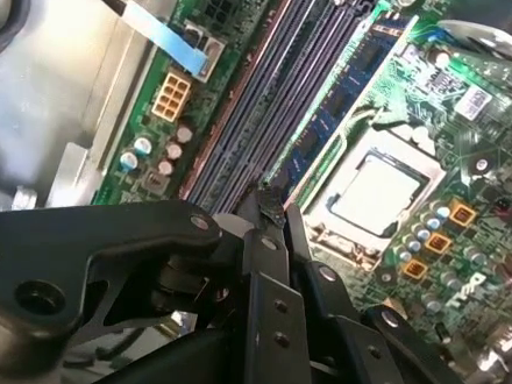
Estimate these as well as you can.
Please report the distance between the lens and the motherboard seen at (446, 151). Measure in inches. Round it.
Around 9 in.
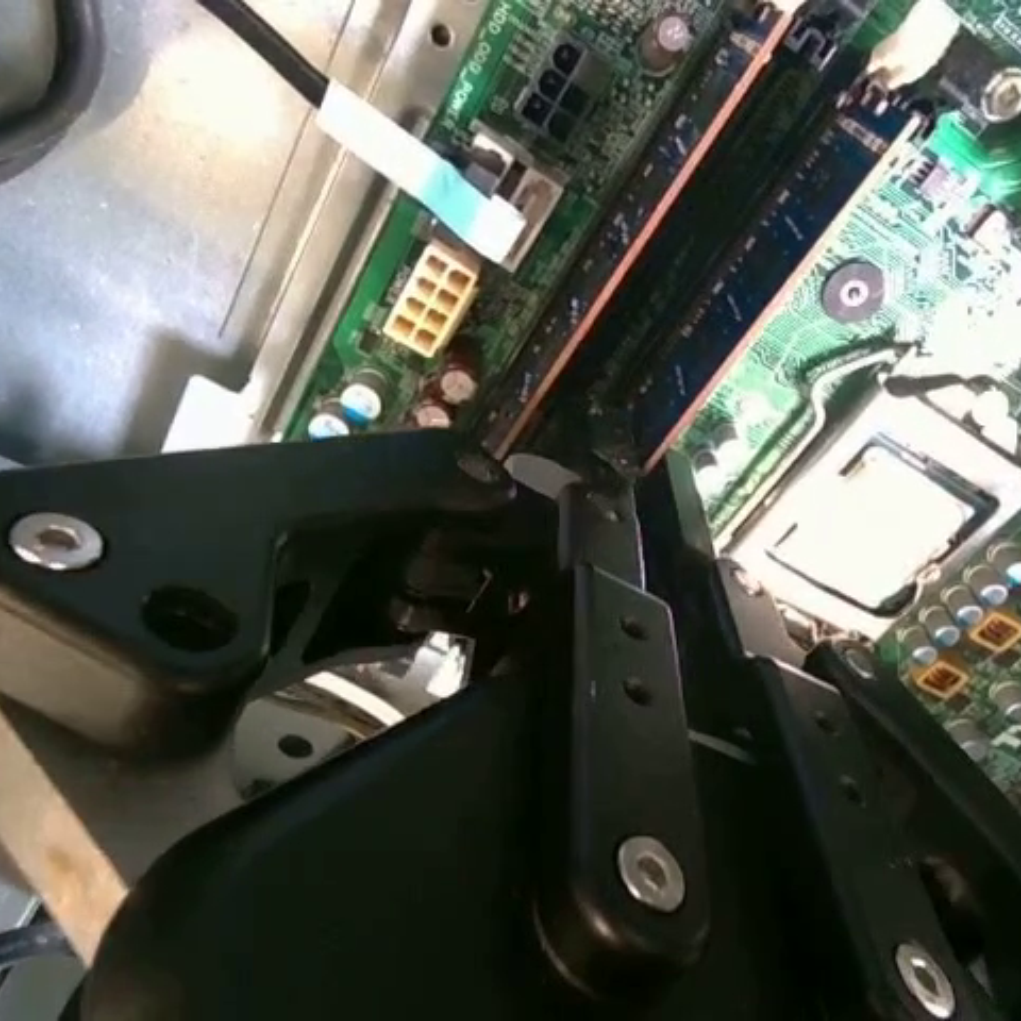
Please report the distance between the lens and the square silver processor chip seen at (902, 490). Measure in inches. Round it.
Around 7 in.
